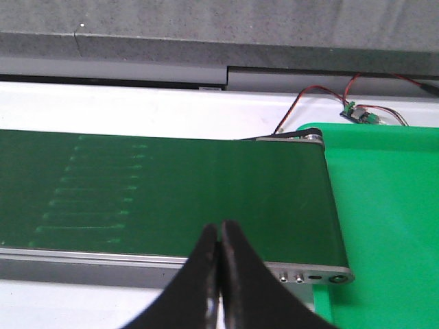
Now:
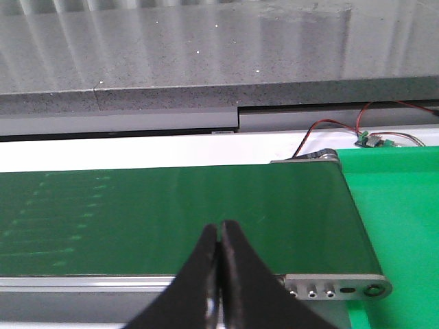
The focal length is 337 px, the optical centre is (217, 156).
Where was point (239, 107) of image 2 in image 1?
[228, 66]
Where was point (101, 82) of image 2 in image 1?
[81, 25]
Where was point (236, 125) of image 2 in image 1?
[225, 82]
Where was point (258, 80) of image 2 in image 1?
[251, 39]
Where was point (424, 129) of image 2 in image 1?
[410, 102]
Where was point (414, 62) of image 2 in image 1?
[413, 33]
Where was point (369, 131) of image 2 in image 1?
[355, 102]
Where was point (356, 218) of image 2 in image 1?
[331, 207]
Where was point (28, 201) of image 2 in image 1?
[10, 166]
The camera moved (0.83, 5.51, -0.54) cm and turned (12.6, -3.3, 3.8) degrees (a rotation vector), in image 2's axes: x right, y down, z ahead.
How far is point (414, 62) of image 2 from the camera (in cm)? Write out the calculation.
In image 1: (413, 33)
Lens distortion: small
Without the rotation = (413, 33) rotated by (-12.6, 3.3, -3.8) degrees = (421, 96)
Parallax in y = 96 - 62 = 34 px
Pixels from centre = 96 - 156 = -60 px
Depth = (focal length * move down - pixels from centre * move ahead) / parallax = (337 * 5.51 - (-60) * (-0.54)) / 34 = (1856.87 - 32.4) / 34 = 1824.47 / 34 = 53.7 cm
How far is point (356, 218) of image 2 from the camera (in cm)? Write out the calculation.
In image 1: (331, 207)
Lens distortion: small
Without the rotation = (331, 207) rotated by (-12.6, 3.3, -3.8) degrees = (367, 280)
Parallax in y = 280 - 218 = 62 px
Pixels from centre = 280 - 156 = 124 px
Depth = (focal length * move down - pixels from centre * move ahead) / parallax = (337 * 5.51 - 124 * (-0.54)) / 62 = (1856.87 - (-66.96)) / 62 = 1923.83 / 62 = 31.0 cm
